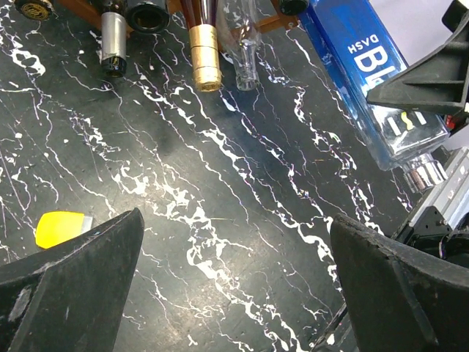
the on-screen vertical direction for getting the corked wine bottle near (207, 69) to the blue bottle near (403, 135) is down
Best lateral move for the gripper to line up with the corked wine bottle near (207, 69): left.
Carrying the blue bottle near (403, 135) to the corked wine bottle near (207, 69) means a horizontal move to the left in the frame.
